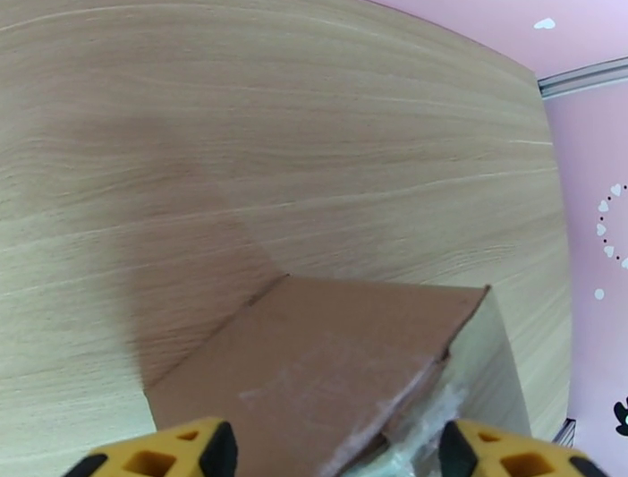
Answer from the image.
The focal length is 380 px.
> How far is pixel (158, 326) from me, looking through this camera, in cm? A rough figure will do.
22 centimeters
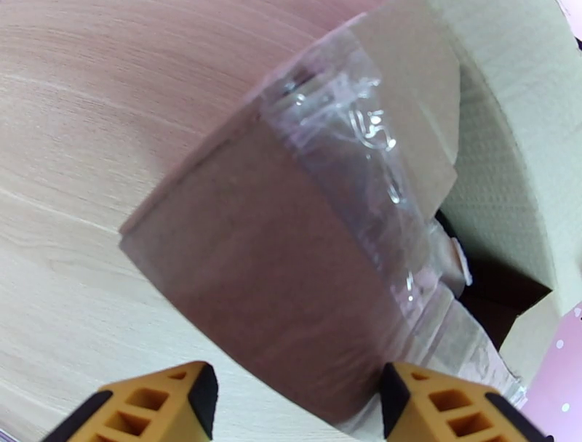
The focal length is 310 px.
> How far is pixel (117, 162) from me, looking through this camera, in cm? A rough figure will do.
19 centimeters
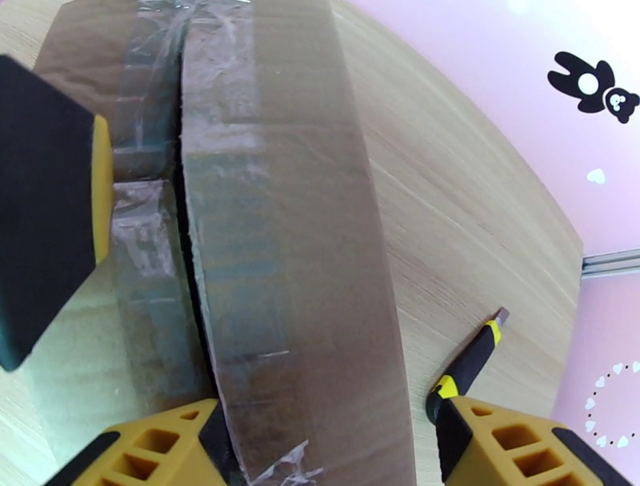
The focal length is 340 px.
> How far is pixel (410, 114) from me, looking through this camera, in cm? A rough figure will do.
36 centimeters
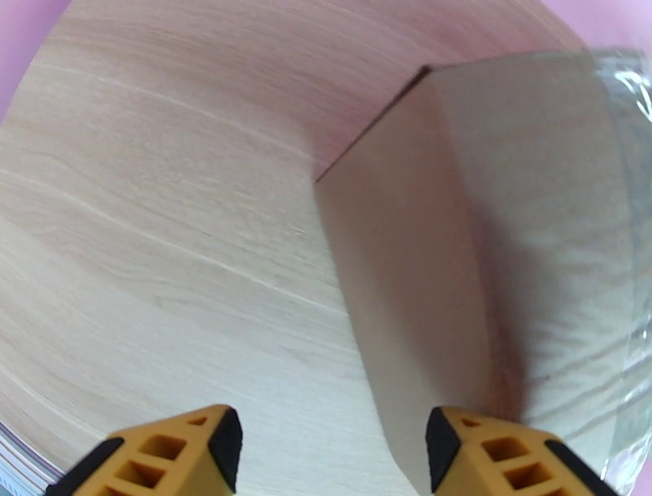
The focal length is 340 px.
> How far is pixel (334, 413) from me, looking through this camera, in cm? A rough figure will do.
24 centimeters
